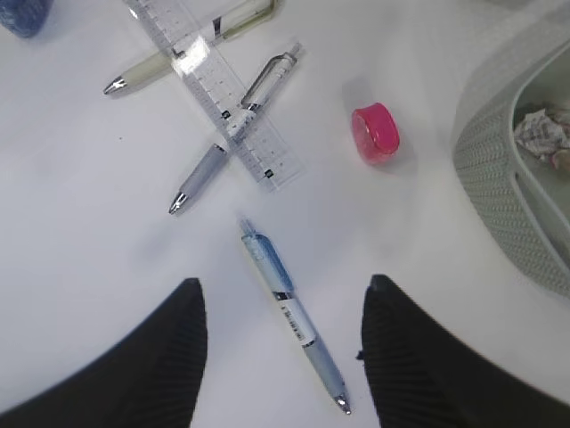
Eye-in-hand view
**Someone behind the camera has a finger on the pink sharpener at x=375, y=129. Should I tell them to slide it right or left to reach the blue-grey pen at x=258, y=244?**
left

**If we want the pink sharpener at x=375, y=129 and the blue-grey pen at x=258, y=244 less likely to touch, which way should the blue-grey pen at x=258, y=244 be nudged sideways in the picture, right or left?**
left

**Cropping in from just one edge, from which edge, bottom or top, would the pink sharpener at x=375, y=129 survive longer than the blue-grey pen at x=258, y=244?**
bottom

